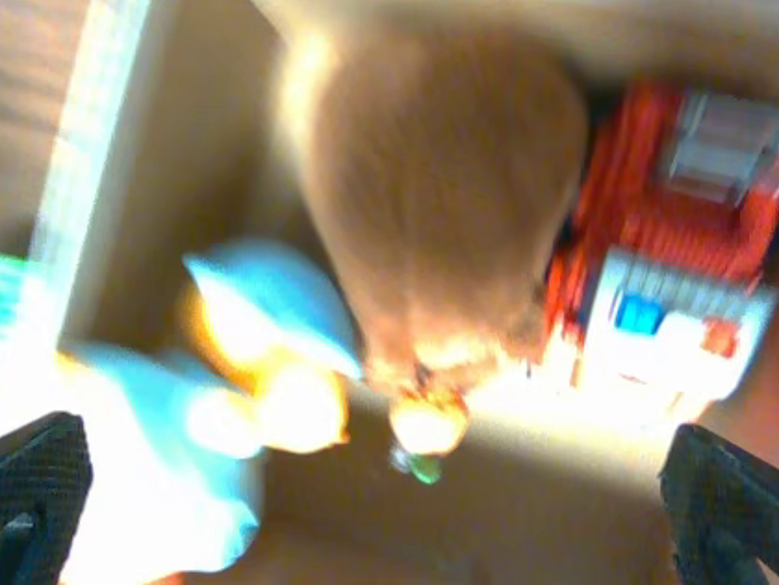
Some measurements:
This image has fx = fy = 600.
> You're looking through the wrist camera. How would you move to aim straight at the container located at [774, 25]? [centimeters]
8.6 centimeters to the right, then 6.2 centimeters up
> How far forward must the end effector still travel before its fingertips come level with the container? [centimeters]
6.3 centimeters
